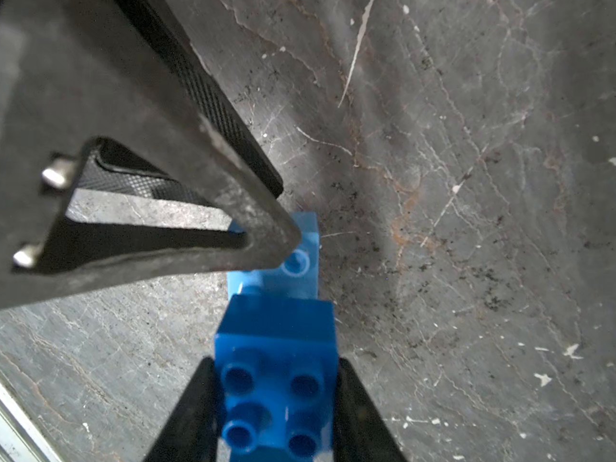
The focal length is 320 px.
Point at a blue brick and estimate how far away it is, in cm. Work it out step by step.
Pixel: (275, 350)
Edges: (218, 372), (335, 382)
Apparent span = √((335 − 218)² + (382 − 372)²) = 117 px
Physical span ≈ 2.9 cm
Distance from the camera = focal length × physical span / apparent span = 320 × 2.9 / 117 = 7.9 cm
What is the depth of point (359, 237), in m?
0.186
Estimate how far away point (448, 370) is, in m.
0.209
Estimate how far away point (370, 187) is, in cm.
17.7
